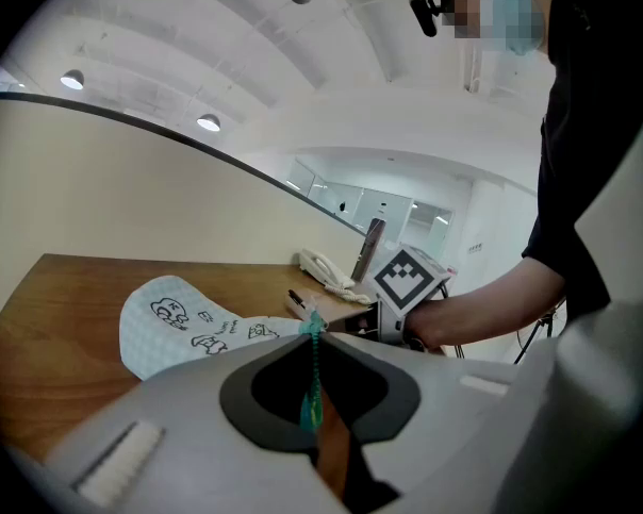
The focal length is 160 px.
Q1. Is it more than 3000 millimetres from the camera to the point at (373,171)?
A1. yes

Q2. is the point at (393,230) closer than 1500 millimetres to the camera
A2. no

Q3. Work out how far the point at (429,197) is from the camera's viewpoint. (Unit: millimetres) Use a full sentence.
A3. The point at (429,197) lies at roughly 3265 millimetres from the camera.

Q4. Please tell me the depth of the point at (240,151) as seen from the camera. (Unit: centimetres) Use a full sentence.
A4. In this image, the depth of the point at (240,151) is roughly 360.5 centimetres.

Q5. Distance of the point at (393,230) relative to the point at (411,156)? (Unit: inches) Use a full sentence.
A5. distance from the point at (411,156) to the point at (393,230) is roughly 86.3 inches

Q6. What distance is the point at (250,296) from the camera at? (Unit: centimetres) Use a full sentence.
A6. The point at (250,296) is at a depth of 30.5 centimetres.

